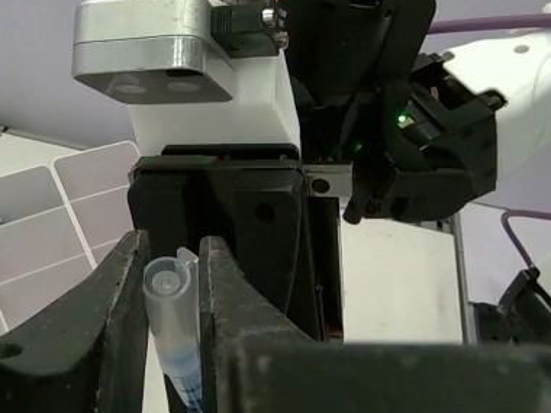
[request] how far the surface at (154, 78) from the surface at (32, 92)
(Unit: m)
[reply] Roughly 0.788 m in a straight line.
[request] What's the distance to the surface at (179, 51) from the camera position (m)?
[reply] Close to 0.147 m.
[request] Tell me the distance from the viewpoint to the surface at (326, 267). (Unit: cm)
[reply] It's about 20.6 cm away.
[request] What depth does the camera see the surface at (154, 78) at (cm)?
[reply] 15.5 cm, roughly.
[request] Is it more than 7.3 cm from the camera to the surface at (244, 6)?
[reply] Yes
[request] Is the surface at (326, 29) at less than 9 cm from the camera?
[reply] No
